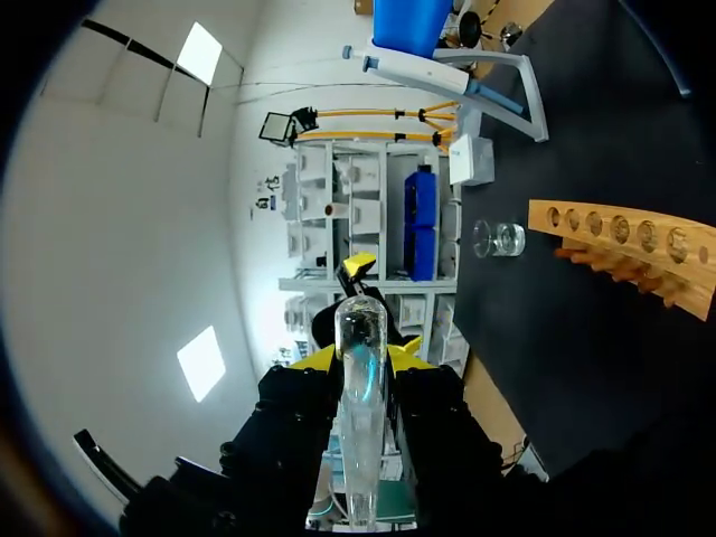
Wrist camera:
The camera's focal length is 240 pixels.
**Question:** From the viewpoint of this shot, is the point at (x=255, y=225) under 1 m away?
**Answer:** no

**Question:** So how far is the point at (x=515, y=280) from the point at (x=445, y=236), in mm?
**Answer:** 1741

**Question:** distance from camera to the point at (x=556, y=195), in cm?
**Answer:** 24.8

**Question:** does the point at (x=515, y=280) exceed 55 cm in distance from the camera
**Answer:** no

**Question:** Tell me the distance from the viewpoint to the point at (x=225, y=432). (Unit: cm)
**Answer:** 185.9

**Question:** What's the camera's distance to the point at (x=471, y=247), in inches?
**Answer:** 23.4

